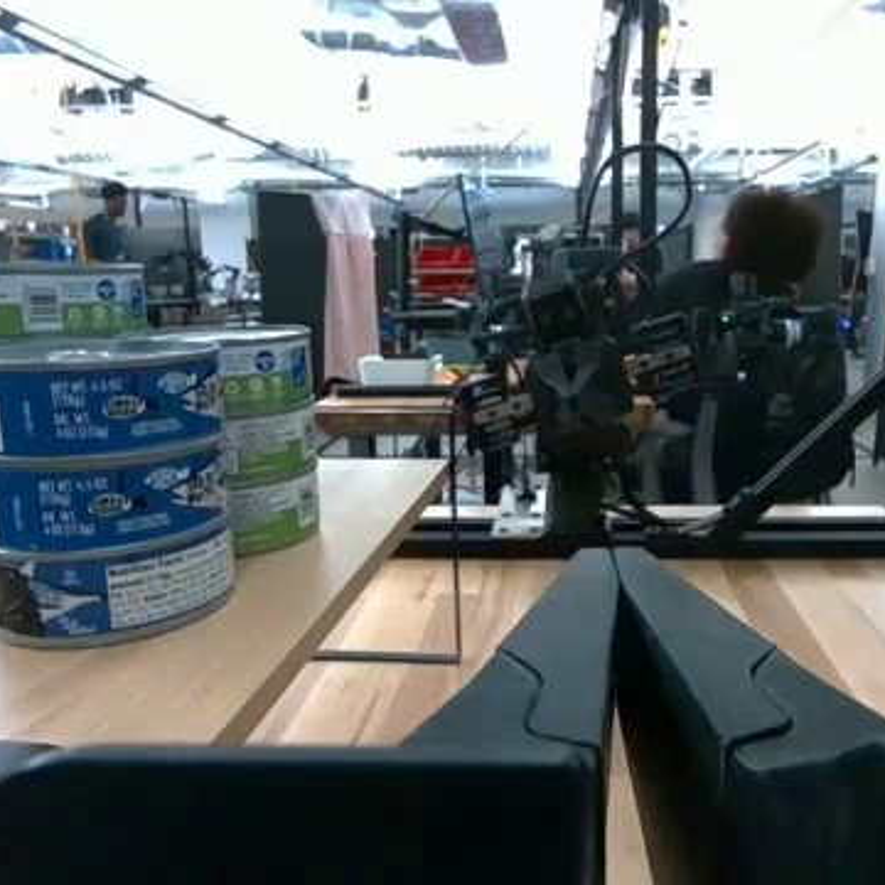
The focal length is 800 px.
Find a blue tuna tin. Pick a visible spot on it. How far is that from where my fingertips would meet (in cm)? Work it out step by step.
Where the fingertips would meet: pixel (619, 589), depth: about 11.0 cm
Blue tuna tin: pixel (79, 397), depth: about 24.7 cm
Ahead = object depth - fingertip depth = 24.7 - 11.0 = 13.7 cm
Right of the fingertips: about -15.6 cm
Down from the fingertips: about -3.6 cm
Distance = sqrt(ahead^2 + right^2 + down^2) = sqrt(13.7^2 + (-15.6)^2 + (-3.6)^2) = 21.1 cm
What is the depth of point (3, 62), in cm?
460.1
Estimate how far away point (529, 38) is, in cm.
459.6
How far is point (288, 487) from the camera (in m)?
0.361
